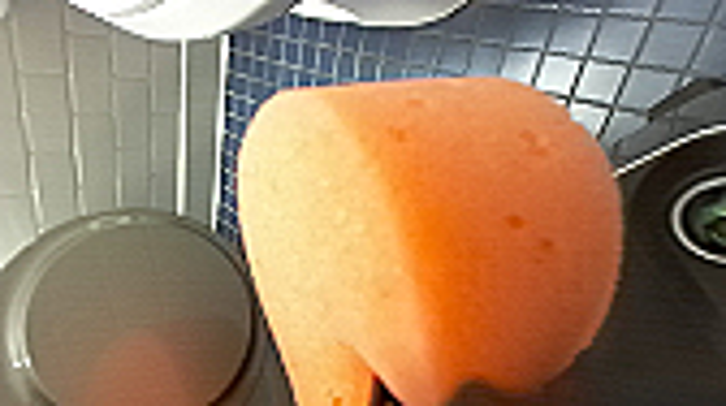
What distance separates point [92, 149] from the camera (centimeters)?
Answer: Approximately 83.5 centimeters
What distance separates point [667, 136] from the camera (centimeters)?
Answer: Approximately 26.2 centimeters
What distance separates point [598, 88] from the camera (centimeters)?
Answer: Approximately 47.0 centimeters
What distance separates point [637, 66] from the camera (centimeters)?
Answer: Approximately 44.1 centimeters
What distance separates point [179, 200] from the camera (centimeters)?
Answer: Approximately 104.0 centimeters
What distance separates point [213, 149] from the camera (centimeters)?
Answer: Approximately 105.0 centimeters
